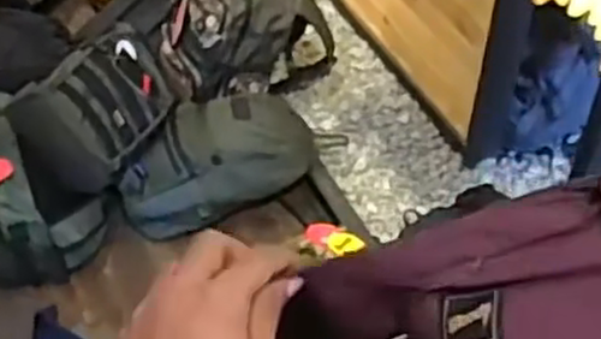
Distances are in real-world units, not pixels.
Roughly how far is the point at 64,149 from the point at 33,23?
42.2 cm

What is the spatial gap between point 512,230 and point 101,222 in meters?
1.529

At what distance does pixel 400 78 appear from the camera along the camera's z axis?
2.257 m

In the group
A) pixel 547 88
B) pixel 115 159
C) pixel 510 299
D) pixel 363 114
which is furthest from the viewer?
pixel 363 114

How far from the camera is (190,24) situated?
6.672 feet

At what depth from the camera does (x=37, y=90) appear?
1.810m

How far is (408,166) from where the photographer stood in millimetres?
2117

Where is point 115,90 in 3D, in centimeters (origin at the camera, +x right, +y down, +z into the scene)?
(-39.3, -16.8, 186.7)

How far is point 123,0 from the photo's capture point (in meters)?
2.349

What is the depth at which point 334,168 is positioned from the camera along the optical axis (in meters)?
2.127

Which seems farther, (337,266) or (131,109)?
(131,109)

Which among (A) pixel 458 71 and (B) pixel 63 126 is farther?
(A) pixel 458 71

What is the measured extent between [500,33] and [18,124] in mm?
1033

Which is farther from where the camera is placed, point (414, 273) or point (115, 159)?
point (115, 159)

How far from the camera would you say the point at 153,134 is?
1918 mm

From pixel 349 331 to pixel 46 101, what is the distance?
1430mm

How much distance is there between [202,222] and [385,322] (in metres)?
1.417

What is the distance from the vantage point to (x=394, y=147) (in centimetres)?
215.7

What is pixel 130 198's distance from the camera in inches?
75.34

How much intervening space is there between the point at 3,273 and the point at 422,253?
1.538 meters

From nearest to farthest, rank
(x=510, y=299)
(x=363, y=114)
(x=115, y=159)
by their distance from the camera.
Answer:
1. (x=510, y=299)
2. (x=115, y=159)
3. (x=363, y=114)

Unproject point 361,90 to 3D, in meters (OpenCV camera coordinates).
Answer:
(0.157, -0.204, 2.283)

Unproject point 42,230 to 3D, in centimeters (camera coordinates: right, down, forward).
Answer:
(-51.5, 12.1, 174.5)
